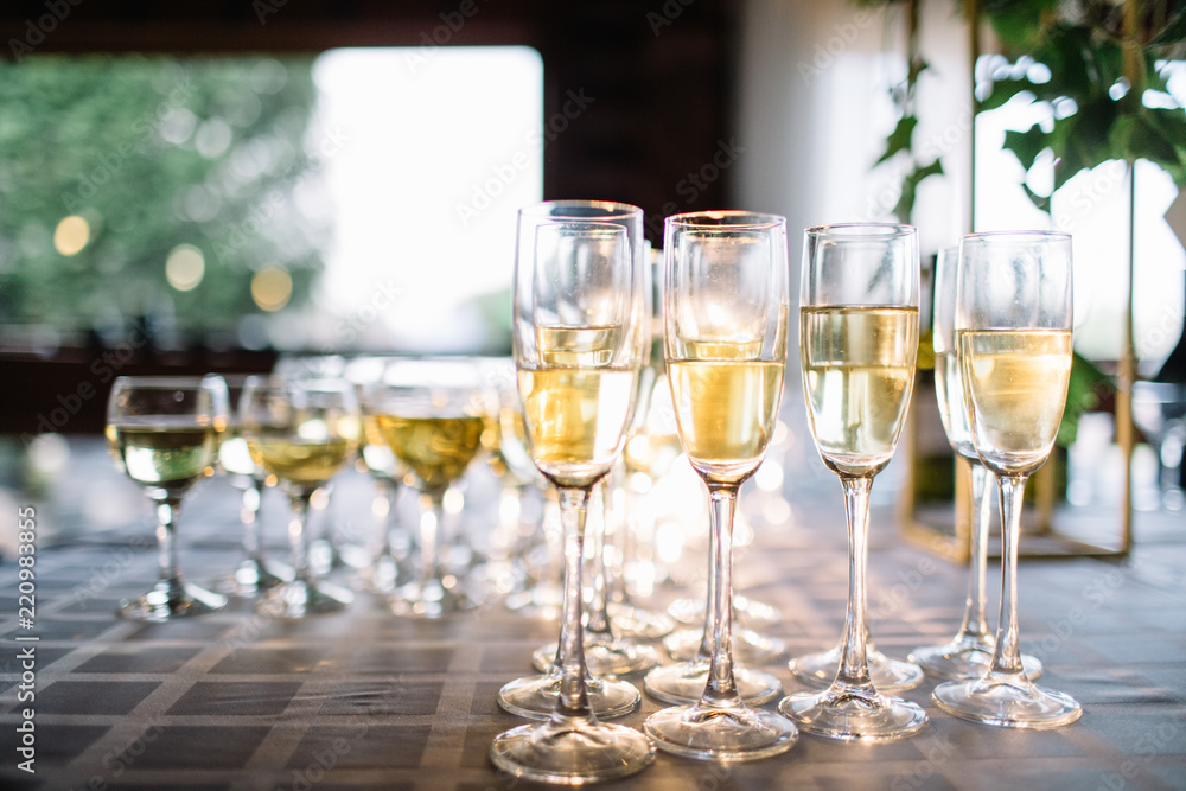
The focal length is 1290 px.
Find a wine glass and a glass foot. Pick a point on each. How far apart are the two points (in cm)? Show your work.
Wine glass: at (724, 434), depth: about 52.7 cm
Glass foot: at (720, 733), depth: about 49.9 cm
Gap in the image plane: about 11.5 cm
Depth gap = 52.7 - 49.9 = 2.8 cm
Distance = sqrt(gap in the image plane^2 + depth gap^2) = sqrt(11.5^2 + 2.8^2) = 11.8 cm
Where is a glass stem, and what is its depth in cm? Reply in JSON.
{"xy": [573, 611], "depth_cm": 50.9}
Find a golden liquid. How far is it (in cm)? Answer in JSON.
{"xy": [858, 382], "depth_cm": 54.0}
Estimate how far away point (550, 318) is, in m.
0.509
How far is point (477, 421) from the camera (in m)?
0.776
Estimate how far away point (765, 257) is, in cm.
51.8
